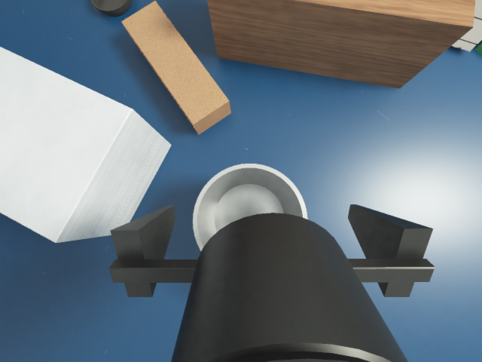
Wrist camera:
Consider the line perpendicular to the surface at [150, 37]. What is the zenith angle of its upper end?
About 0°.
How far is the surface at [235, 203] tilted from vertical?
About 90°.
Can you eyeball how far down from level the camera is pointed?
About 81°.
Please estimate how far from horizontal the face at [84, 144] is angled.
About 0°.
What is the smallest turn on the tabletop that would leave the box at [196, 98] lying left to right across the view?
About 55°.
